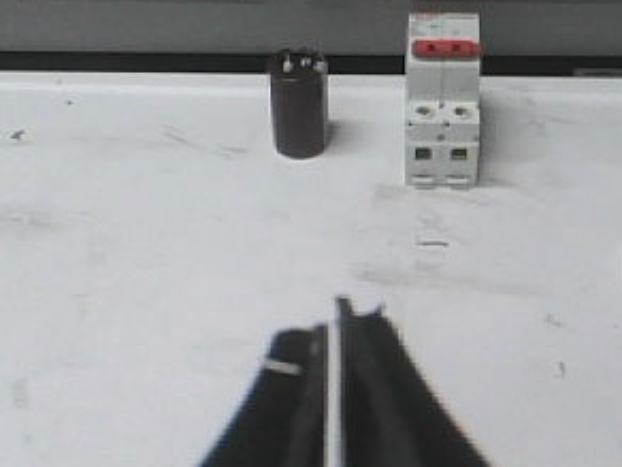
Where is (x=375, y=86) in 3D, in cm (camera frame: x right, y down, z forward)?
(3.7, -8.2, 58.4)

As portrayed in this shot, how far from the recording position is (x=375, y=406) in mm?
94

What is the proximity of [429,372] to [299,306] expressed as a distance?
66 millimetres

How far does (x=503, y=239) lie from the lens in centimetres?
49.4

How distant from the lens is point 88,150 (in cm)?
55.6

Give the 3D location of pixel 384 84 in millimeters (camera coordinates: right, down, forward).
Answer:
(41, -84, 585)

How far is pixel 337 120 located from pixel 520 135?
0.098m

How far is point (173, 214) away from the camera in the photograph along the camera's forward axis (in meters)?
0.518

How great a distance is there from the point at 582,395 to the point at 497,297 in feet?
0.194

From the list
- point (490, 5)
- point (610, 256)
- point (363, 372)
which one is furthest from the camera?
point (490, 5)

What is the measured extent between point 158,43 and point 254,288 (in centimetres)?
19.1

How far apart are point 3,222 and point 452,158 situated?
22.2 cm

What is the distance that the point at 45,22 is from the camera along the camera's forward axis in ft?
1.953

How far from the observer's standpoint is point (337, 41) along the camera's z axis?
59.0 cm

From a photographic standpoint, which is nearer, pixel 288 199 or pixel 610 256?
pixel 610 256

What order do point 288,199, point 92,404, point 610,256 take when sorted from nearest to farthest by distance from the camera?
1. point 92,404
2. point 610,256
3. point 288,199

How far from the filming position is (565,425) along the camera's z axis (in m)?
0.420

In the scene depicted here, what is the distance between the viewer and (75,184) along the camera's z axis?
538mm

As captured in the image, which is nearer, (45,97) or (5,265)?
(5,265)

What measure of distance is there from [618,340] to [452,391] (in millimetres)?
76

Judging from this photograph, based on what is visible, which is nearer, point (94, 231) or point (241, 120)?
point (94, 231)

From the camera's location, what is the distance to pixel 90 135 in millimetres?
566

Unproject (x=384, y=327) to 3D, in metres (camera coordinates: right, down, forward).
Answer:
(0.008, 0.010, 0.110)
